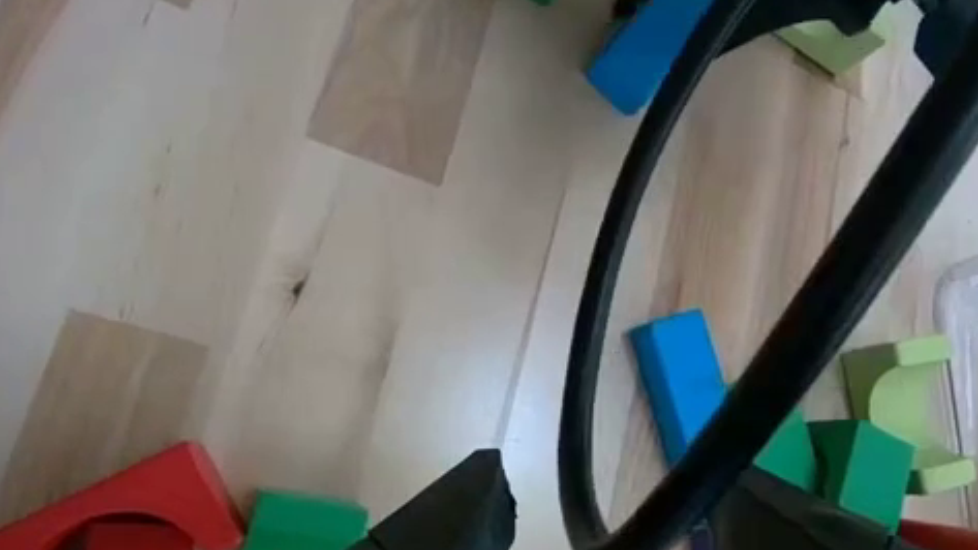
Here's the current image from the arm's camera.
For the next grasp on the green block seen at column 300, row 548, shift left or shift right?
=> left
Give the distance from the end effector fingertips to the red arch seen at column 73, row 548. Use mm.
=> 148 millimeters
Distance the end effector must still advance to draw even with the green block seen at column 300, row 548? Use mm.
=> 53 millimeters
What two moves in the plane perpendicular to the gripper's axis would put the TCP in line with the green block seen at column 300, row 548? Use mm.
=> left: 76 millimeters; down: 52 millimeters
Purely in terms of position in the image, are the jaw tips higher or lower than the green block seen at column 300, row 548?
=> higher
